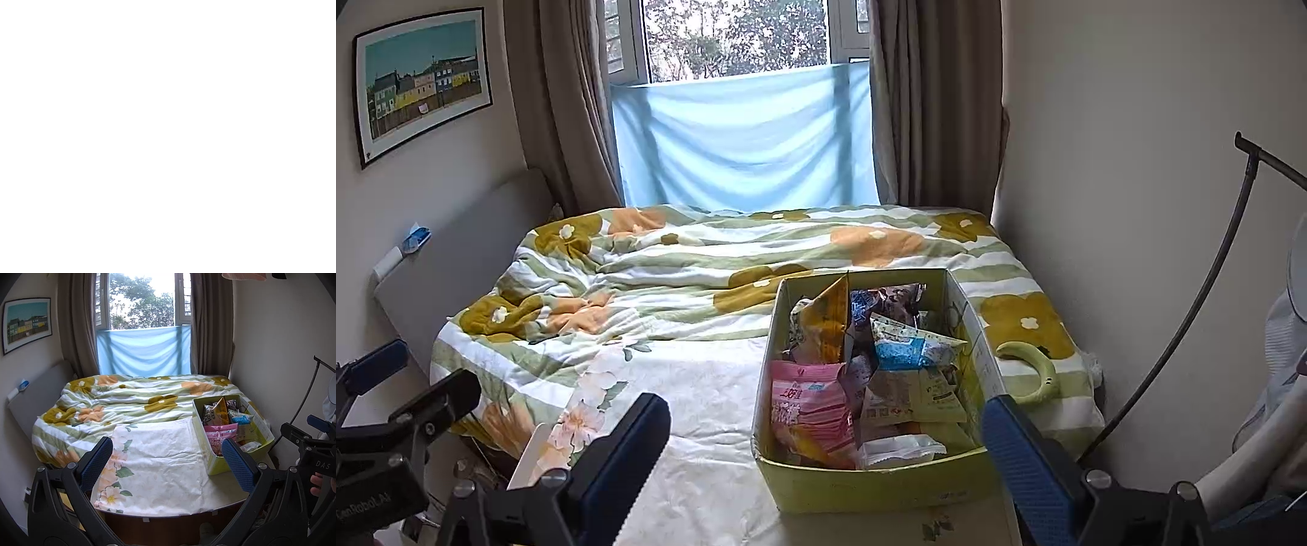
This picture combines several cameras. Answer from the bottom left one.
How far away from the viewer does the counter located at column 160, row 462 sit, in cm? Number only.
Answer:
42.6
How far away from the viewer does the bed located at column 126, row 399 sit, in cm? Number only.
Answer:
108.9
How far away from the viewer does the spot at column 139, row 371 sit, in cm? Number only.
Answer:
156.5
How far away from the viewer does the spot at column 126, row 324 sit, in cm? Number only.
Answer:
128.9
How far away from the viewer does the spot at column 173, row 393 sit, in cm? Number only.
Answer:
112.9
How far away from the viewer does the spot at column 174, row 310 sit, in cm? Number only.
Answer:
123.1
